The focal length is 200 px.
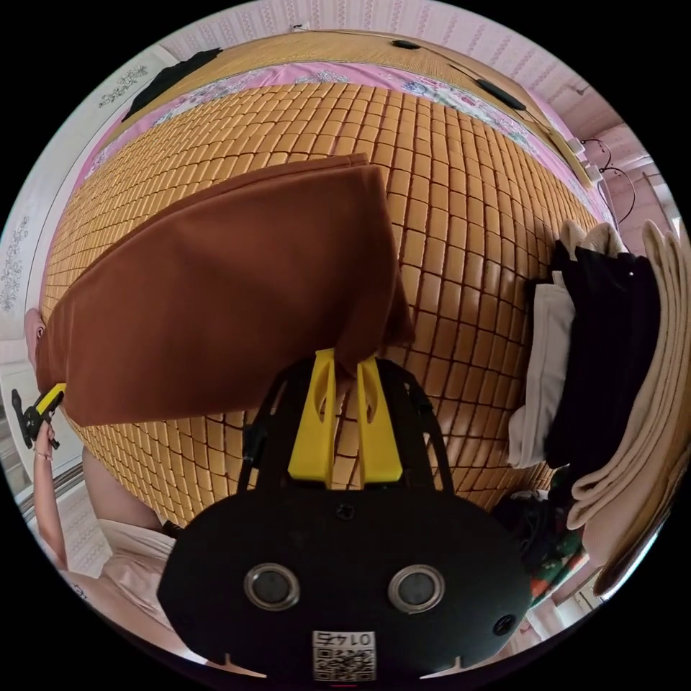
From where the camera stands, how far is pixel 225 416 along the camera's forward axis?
195mm
